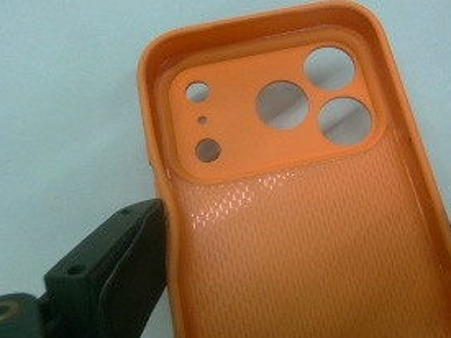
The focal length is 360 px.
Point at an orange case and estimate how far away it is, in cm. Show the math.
Location: (322, 306)
Opposite edges: (169, 234), (437, 193)
Size in pixels = √((437 − 169)² + (234 − 193)²) = 271 px
Physical size ≈ 6.5 cm
Depth = focal length × physical size ÷ size in pixels = 360 × 6.5 ÷ 271 = 8.6 cm
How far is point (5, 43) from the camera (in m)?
0.139
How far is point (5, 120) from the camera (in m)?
0.129
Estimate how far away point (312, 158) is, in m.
0.094
